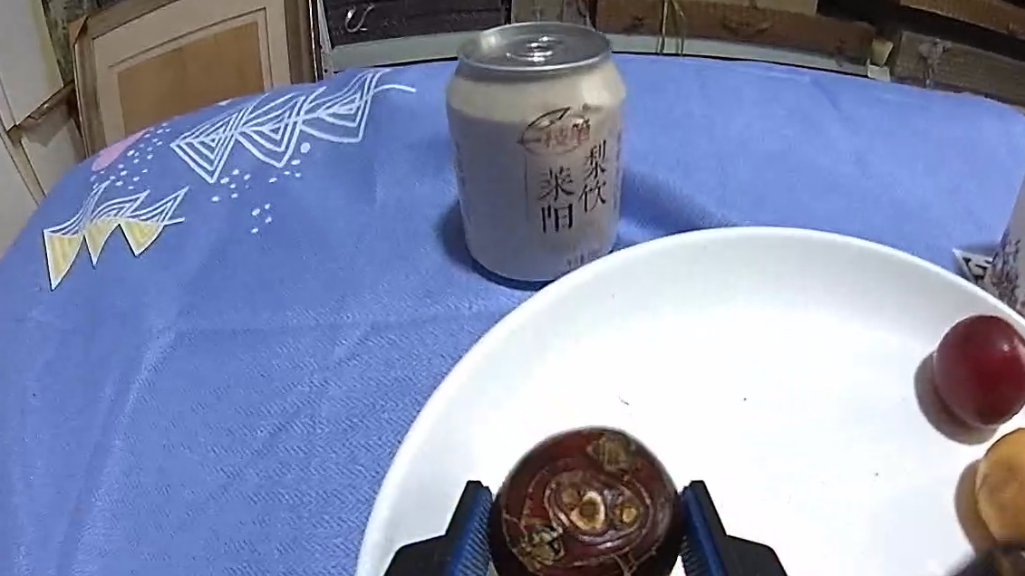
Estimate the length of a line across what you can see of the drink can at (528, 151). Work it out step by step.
Actual size ≈ 5.9 cm
Endpoints: (453, 156), (622, 147)
Size in pixels = √((622 - 453)² + (156 - 147)²) = 169 px
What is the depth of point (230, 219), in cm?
24.9
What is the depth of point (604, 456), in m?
0.111
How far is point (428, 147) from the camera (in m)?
0.269
